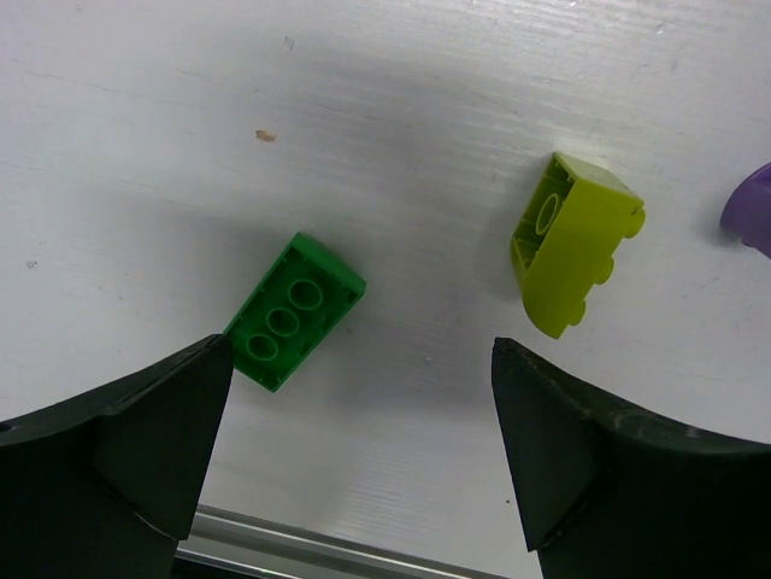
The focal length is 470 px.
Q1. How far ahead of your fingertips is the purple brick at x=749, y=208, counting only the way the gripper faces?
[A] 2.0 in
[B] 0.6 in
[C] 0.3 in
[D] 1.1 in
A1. D

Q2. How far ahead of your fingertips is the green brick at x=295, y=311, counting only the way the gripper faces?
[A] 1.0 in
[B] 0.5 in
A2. A

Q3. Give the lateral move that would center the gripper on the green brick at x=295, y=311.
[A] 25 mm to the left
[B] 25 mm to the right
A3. A

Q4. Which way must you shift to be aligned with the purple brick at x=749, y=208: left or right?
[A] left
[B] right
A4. B

